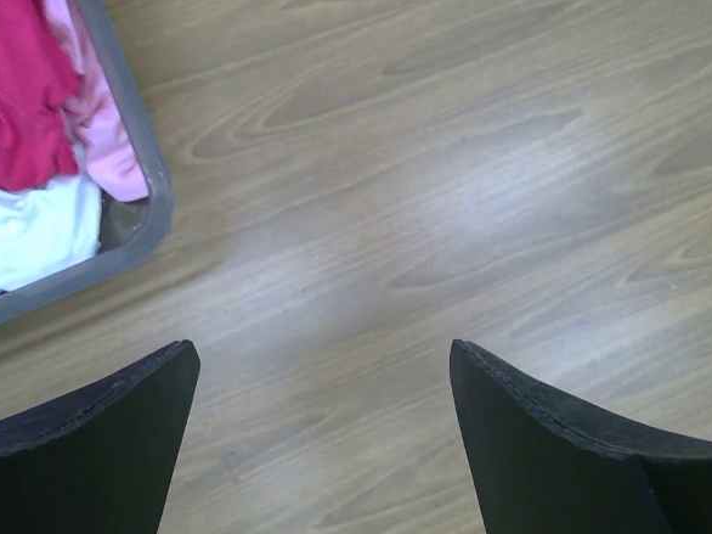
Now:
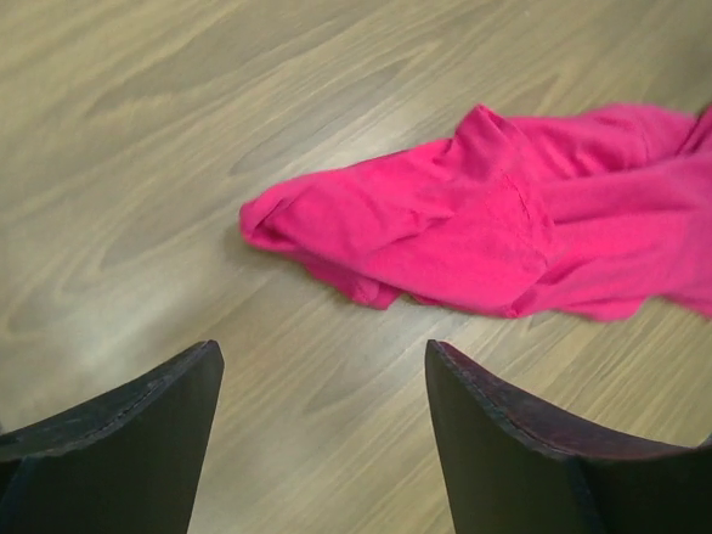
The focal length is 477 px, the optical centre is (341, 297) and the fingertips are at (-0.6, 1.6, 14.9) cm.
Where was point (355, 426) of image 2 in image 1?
[426, 314]
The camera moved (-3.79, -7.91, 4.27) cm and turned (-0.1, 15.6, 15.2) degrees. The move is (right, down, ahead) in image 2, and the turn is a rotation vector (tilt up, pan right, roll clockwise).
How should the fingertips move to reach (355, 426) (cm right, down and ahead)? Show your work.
Match in image 1: (426, 314)
Lens distortion: small
Corrected for the turn = (426, 314) rotated by (0.1, -15.6, -15.2) degrees = (298, 307)
Parallax in y = 307 - 426 = -119 px
Pixels from centre = 307 - 297 = 10 px
Depth = (focal length * move down - pixels from centre * move ahead) / parallax = (477 * (-7.91) - 10 * 4.27) / (-119) = (-3773.07 - 42.7) / (-119) = -3815.77 / (-119) = 32.1 cm
Right of the camera = (x - centre x) * depth / focal length = (355 - 341) * 32.1 / 477 = 0.9 cm
Down from the camera = (y - centre y) * depth / focal length = (426 - 297) * 32.1 / 477 = 8.7 cm
From the fingertips = (right, down, depth) - fingertips = (0.9, 8.7, 32.1) - (-0.6, 1.6, 14.9) = (1.5, 7.1, 17.2) cm
If I closed now, would that point be between the fingertips? no
